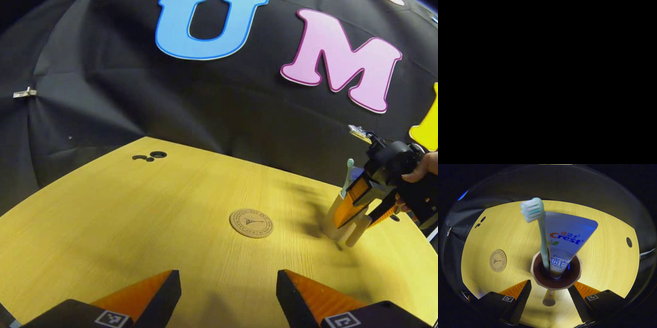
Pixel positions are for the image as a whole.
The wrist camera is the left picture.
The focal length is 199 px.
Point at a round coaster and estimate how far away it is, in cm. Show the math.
Location: (251, 223)
Edges: (229, 216), (272, 230)
Span in pixels = √((272 − 229)² + (230 − 216)²) = 45 px
Real span ≈ 8.9 cm
Distance from the camera = focal length × real span / span in pixels = 199 × 8.9 / 45 = 39.4 cm
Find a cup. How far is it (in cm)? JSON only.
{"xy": [339, 226], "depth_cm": 33.4}
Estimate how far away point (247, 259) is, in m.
0.295
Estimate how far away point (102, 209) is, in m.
0.306
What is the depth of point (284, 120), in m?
0.554
